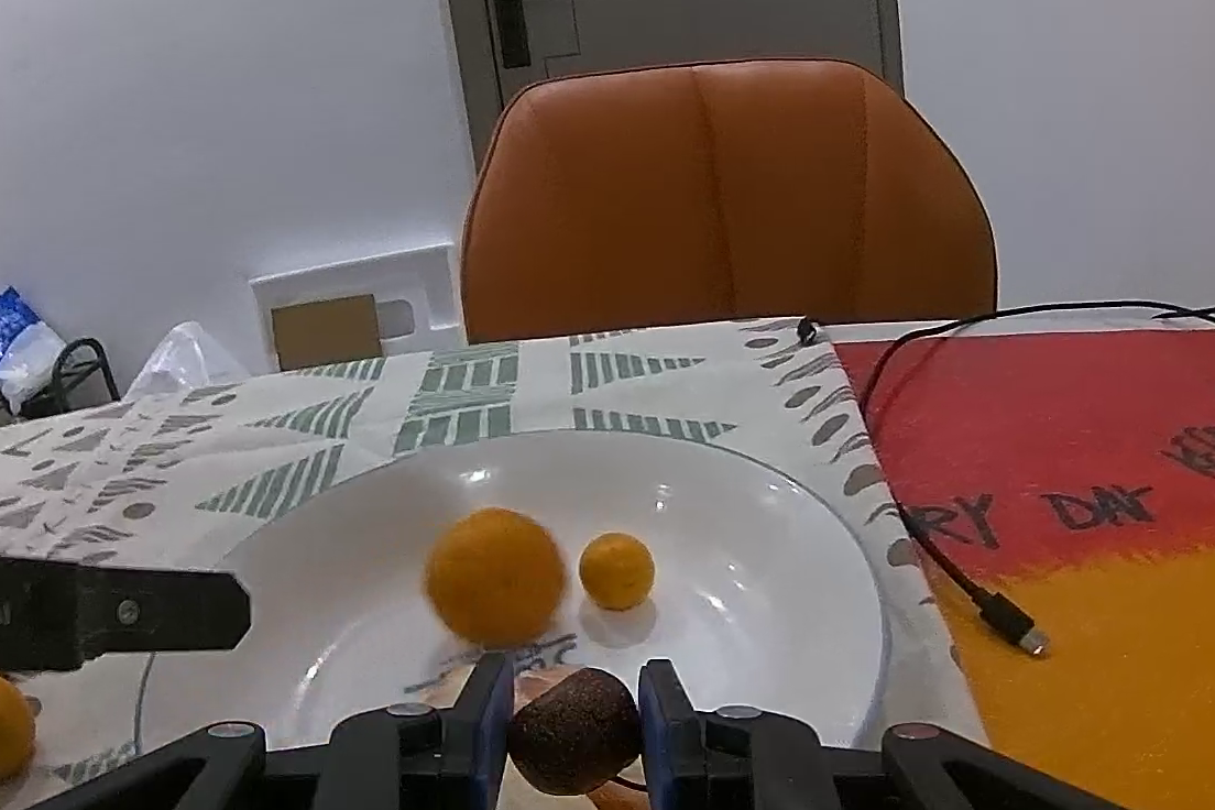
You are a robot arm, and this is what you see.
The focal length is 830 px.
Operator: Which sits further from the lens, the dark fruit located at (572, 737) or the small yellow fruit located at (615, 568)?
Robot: small yellow fruit
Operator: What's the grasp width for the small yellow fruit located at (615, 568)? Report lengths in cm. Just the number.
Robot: 2.4
